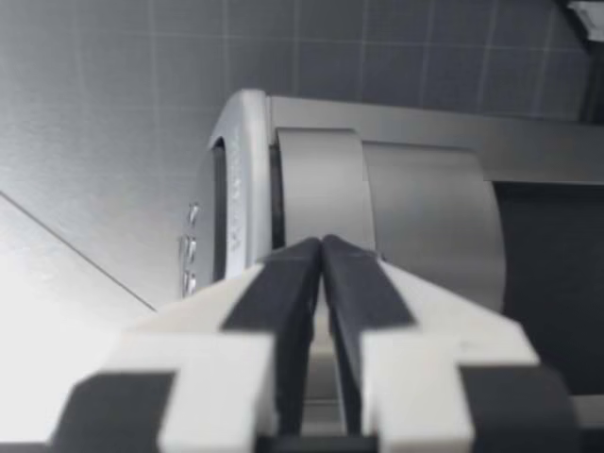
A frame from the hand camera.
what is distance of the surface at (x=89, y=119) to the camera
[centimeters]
about 41.7 cm

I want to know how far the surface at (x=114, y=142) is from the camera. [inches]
about 16.8 in

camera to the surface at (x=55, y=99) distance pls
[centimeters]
about 40.7 cm

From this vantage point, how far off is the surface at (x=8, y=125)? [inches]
about 16.1 in

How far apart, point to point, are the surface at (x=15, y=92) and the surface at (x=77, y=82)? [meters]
about 0.041 m

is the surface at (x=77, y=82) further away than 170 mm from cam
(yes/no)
yes

